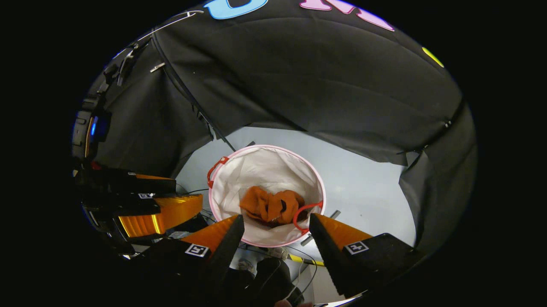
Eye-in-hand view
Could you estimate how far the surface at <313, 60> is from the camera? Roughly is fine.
41 centimeters
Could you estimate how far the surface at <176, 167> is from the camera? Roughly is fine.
98 centimeters
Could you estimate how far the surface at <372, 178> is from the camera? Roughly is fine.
65 centimeters
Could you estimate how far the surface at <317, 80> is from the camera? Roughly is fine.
50 centimeters
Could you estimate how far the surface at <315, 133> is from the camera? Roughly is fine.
85 centimeters
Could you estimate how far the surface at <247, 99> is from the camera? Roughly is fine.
80 centimeters
